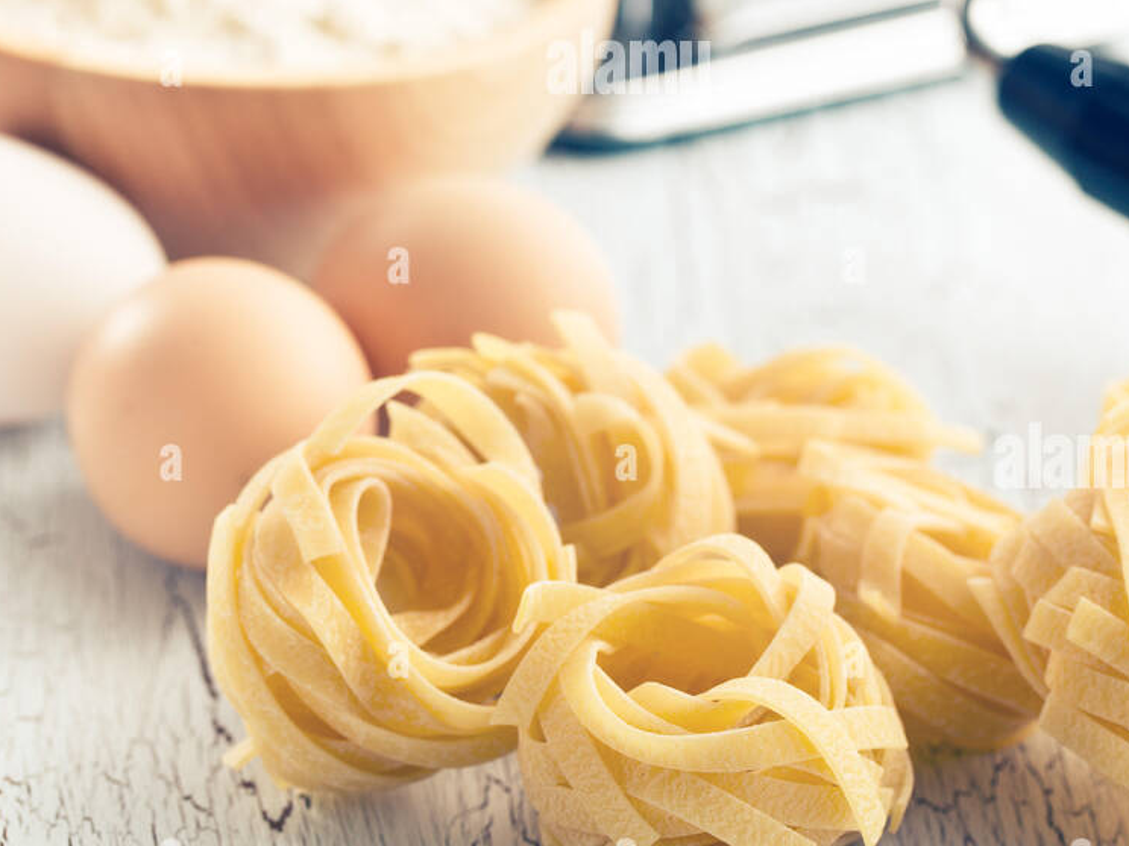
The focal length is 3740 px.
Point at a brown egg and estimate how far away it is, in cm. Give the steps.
Position in the image: (202, 394)
Opposite edges: (96, 504), (302, 287)
Size in pixels = sqrt((302 - 96)^2 + (504 - 287)^2) = 299 px
Real size ≈ 4.7 cm
Depth = focal length * real size / size in pixels = 3740 * 4.7 / 299 = 58.8 cm
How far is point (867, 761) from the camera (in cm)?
52.2
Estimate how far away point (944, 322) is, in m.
0.696
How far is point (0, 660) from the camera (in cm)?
58.5
